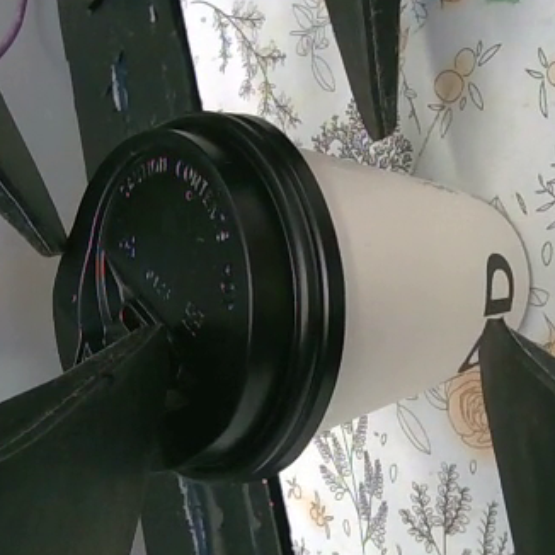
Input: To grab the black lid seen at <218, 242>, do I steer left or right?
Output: left
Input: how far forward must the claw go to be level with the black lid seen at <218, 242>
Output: 0.3 inches
